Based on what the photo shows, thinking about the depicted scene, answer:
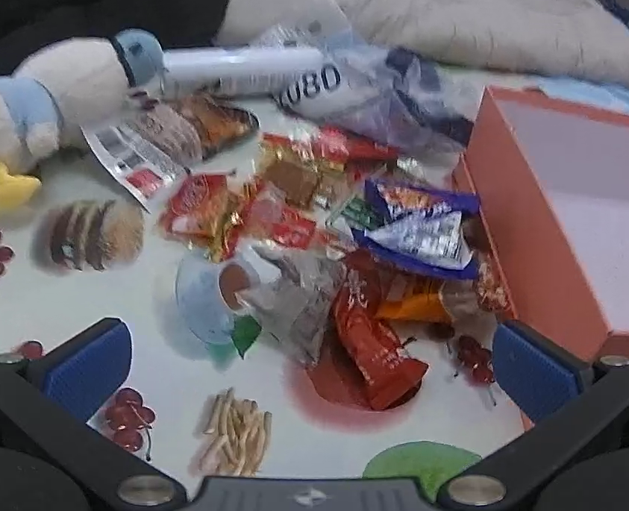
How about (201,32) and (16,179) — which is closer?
(16,179)

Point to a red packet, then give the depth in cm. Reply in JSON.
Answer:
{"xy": [374, 337], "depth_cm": 39.9}

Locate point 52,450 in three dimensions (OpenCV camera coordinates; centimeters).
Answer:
(-3.6, 2.8, 6.9)

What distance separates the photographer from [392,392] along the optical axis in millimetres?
380

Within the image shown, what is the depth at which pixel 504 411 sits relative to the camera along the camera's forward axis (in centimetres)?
39.0

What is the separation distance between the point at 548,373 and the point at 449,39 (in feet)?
2.702

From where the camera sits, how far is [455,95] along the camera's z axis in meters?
0.615

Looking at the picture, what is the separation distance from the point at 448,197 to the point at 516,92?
0.143 meters

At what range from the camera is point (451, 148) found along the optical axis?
0.618 m

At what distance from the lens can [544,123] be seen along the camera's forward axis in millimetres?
567

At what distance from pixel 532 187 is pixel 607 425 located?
0.374m

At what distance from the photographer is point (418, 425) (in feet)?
1.228

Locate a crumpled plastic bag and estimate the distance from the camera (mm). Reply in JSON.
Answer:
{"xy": [389, 98], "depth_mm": 593}

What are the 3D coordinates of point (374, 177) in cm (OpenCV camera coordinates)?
(6.1, -8.0, 56.5)

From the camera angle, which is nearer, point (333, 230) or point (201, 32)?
point (333, 230)

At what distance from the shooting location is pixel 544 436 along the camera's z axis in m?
0.074

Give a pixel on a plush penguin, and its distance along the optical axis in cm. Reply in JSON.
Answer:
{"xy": [30, 115], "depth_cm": 44.1}

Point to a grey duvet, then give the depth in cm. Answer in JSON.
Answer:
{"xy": [463, 18], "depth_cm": 85.1}

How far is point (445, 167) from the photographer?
0.630m

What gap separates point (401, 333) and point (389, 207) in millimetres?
119

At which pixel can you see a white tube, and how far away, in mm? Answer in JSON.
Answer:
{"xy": [239, 66], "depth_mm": 634}

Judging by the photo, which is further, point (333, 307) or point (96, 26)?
point (96, 26)
